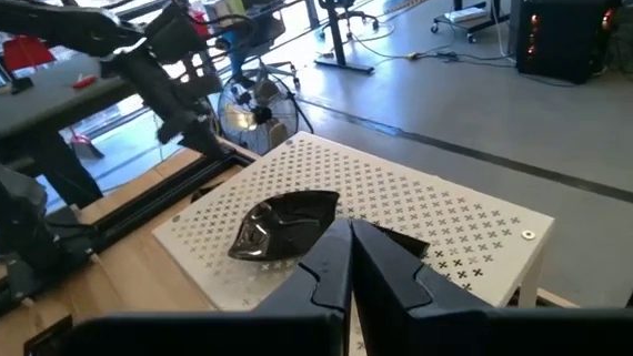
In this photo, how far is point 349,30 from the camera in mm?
4065

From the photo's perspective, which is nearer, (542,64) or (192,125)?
(192,125)

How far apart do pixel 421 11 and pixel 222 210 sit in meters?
4.561

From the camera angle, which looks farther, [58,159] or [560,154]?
[560,154]

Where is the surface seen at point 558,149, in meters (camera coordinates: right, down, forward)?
(1.258, -0.150, 1.841)

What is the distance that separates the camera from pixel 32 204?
1.766 ft

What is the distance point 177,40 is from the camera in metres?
0.505

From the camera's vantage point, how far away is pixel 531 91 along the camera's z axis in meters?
2.343

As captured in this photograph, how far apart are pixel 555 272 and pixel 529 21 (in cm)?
183.4

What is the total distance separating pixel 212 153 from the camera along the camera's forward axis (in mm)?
570

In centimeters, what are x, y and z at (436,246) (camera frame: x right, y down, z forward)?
(9.8, 5.6, 29.3)

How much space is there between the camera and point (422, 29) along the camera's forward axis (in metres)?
3.739

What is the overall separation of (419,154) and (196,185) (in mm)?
1604

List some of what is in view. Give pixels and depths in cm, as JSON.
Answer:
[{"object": "wavy plate", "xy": [282, 223], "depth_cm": 32.2}]

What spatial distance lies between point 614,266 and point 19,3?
5.779ft

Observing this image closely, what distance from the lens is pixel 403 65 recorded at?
3141 millimetres

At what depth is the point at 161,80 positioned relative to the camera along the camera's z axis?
1.688ft

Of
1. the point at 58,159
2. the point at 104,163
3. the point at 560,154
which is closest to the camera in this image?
the point at 58,159
